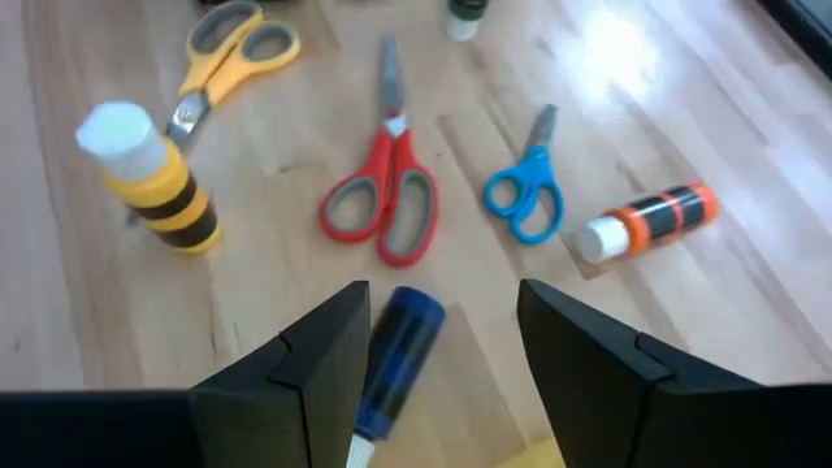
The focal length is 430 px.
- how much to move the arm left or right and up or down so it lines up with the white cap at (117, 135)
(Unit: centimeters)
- left 12.8 cm, then up 3.3 cm
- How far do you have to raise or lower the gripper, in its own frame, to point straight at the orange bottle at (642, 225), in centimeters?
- down 3.6 cm
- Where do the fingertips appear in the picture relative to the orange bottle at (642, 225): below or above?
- below
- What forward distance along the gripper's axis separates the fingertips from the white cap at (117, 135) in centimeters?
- 7.3 cm
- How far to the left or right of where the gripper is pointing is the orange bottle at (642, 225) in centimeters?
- right 13.7 cm
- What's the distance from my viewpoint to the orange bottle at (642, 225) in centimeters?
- 27.2 cm
